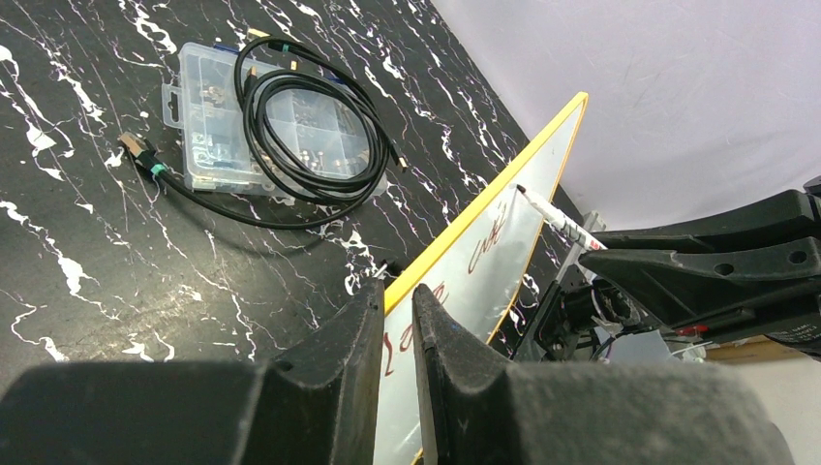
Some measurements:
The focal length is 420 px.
<question>right of the claw: the marker seen at x=554, y=215? Write 1 for yes and 0 for no.</question>
<answer>1</answer>
<question>What depth would a depth sensor at the camera report for the marker seen at x=554, y=215? [centimeters] Leave out the unit.</question>
<answer>27.3</answer>
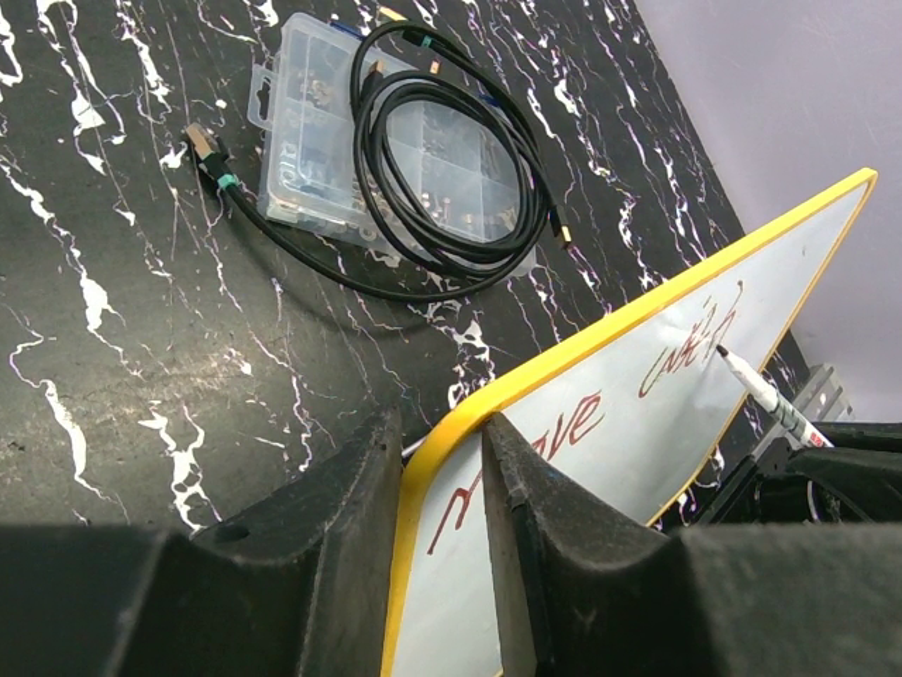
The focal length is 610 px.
<question>right of the claw: the marker seen at x=805, y=436? Write 1 for yes and 0 for no.</question>
<answer>1</answer>
<question>What depth would a depth sensor at the camera report for the whiteboard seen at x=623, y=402? [centimeters] Leave out the unit.</question>
<answer>21.9</answer>
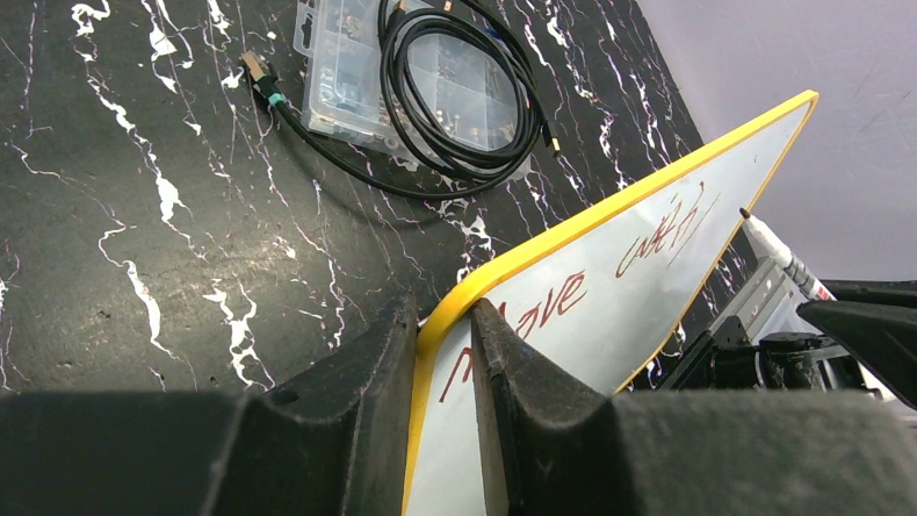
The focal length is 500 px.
<question>right of the claw: the marker seen at x=815, y=292? Write 1 for yes and 0 for no.</question>
<answer>1</answer>
<question>What depth would a depth sensor at the camera report for the whiteboard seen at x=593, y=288? [centimeters] Leave out the unit.</question>
<answer>22.0</answer>
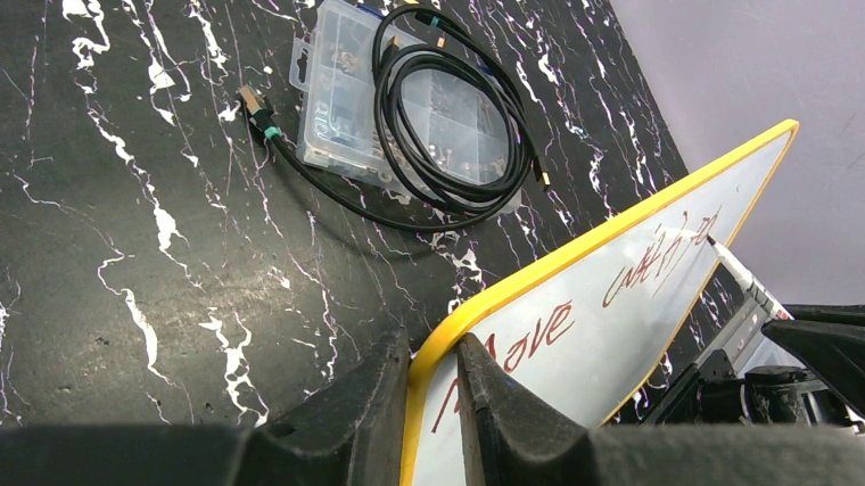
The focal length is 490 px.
<question>right of the claw: the whiteboard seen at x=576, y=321? Write 1 for yes and 0 for no.</question>
<answer>1</answer>
<question>What depth would a depth sensor at the camera report for the marker? [centimeters] Leave out the unit.</question>
<answer>32.3</answer>
